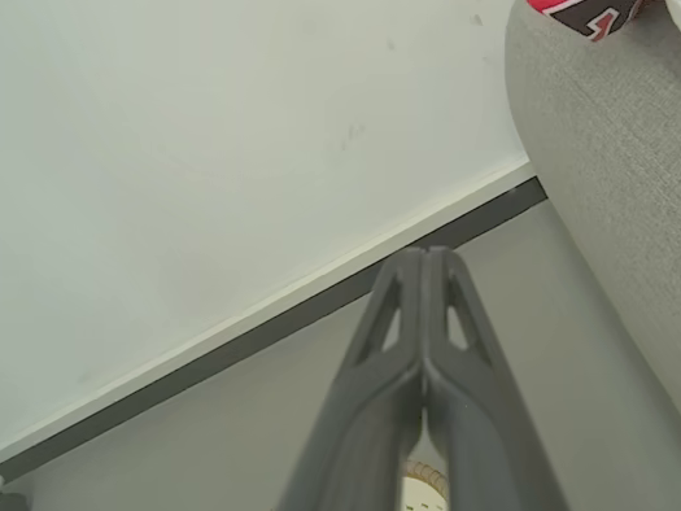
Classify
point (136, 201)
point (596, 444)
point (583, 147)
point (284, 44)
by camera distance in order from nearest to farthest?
1. point (583, 147)
2. point (596, 444)
3. point (284, 44)
4. point (136, 201)

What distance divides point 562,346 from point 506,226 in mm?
202

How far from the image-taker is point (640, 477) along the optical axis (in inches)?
19.47

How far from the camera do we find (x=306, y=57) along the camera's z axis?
65.2cm

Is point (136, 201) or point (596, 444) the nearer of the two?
point (596, 444)

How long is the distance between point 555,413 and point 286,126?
41.0 centimetres

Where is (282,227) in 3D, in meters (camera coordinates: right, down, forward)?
(-0.068, -0.034, 0.778)

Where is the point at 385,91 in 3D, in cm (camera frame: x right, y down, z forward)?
(4.9, -17.6, 67.4)

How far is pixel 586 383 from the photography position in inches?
22.78

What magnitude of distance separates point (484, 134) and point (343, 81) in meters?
0.171

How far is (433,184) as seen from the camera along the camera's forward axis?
2.445 feet

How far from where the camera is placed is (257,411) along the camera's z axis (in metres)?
0.828

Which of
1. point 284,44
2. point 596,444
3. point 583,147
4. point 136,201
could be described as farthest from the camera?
point 136,201

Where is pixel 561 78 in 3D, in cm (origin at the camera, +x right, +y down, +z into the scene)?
(13.6, -11.1, 37.4)

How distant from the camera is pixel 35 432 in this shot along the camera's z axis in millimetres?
965

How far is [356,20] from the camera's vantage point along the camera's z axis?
0.630 metres

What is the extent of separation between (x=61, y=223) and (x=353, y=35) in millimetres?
395

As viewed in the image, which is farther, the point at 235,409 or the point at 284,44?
the point at 235,409

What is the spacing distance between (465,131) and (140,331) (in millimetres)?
493

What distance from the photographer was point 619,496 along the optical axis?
496 millimetres

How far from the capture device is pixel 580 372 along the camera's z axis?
0.591 meters

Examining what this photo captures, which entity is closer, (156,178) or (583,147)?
(583,147)

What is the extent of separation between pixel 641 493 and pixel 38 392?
791 millimetres
